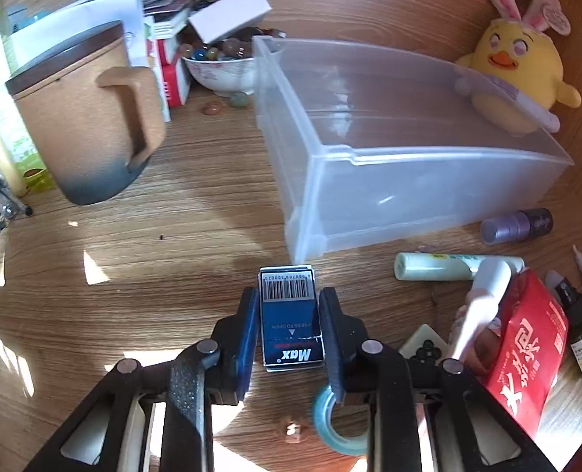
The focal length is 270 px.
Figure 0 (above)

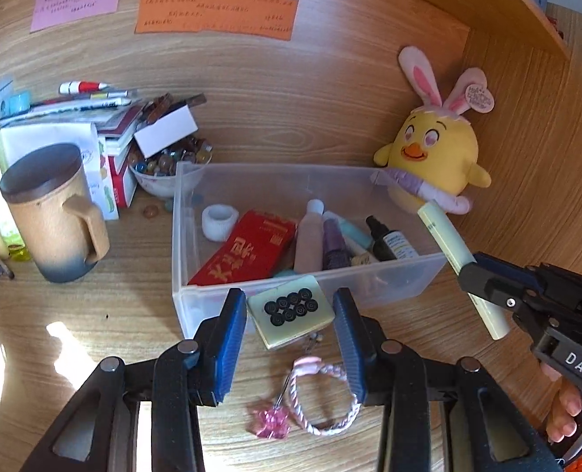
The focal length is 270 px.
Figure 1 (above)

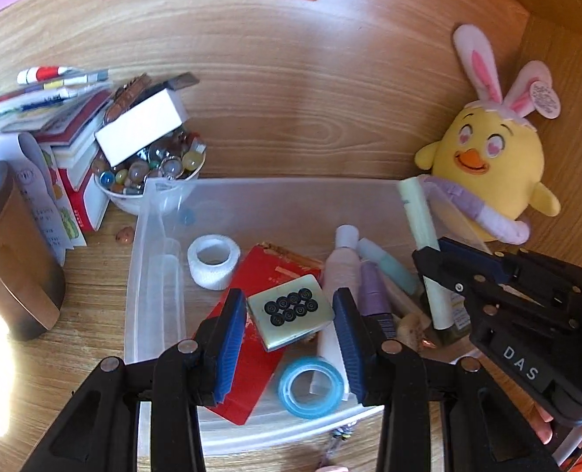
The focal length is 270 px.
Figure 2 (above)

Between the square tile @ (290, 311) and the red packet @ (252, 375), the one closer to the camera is the square tile.
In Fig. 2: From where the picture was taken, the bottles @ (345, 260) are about 0.212 meters away.
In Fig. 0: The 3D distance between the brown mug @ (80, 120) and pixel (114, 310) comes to 0.109 meters.
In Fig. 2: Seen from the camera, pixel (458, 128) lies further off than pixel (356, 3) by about 0.077 meters.
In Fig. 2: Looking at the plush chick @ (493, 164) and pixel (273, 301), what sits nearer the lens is pixel (273, 301).
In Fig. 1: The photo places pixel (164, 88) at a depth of 0.292 meters.
